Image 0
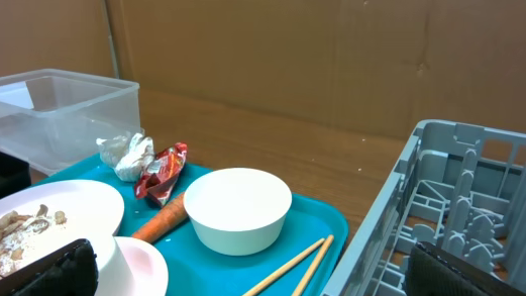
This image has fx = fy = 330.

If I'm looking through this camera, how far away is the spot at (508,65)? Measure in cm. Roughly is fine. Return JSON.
{"value_cm": 48}
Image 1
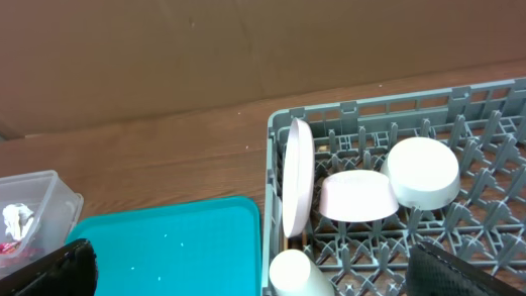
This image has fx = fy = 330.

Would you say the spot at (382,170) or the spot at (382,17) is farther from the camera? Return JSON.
{"value": "spot at (382,17)"}
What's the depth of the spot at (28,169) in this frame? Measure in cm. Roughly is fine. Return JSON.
{"value_cm": 87}
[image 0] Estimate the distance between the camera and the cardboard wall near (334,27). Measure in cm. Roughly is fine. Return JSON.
{"value_cm": 60}
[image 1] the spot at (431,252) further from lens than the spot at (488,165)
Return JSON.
{"value": false}
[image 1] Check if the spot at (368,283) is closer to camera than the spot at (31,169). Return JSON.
{"value": true}
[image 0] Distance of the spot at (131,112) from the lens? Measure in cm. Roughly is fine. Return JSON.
{"value_cm": 58}
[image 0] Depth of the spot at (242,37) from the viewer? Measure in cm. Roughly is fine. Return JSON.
{"value_cm": 71}
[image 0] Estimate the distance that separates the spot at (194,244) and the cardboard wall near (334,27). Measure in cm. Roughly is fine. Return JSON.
{"value_cm": 45}
